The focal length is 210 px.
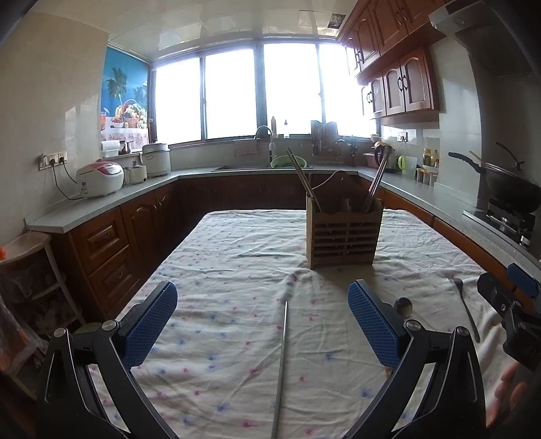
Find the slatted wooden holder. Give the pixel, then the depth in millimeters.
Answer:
(343, 238), 368 millimeters

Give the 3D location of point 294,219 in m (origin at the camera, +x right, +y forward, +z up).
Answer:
(0.106, 0.640, 0.006)

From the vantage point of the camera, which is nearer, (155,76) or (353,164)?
(353,164)

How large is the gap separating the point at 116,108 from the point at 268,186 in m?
1.660

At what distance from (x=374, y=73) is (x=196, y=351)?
79.15 inches

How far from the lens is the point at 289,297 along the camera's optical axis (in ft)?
1.040

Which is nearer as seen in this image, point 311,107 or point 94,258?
point 94,258

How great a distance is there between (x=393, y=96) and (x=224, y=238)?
1535mm

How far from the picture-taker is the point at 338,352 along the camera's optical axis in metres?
0.207

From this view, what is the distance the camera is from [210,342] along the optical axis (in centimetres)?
23.3

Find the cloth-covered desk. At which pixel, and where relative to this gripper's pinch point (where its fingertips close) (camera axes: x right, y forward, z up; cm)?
(236, 263), offset (-4.8, 28.8, -5.1)

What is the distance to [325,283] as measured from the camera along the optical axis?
1.123 ft

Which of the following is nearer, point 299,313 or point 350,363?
point 350,363

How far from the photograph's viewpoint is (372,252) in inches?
14.83

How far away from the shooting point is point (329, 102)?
6.162ft

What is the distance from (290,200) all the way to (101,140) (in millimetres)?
1606

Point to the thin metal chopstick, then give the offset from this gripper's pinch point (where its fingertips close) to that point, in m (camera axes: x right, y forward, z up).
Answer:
[281, 364], offset (0.025, 0.069, -0.130)

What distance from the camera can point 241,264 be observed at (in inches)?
16.32

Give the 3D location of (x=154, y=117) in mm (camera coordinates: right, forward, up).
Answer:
(-1269, 2044, 1246)

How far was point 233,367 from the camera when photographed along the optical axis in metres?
0.197
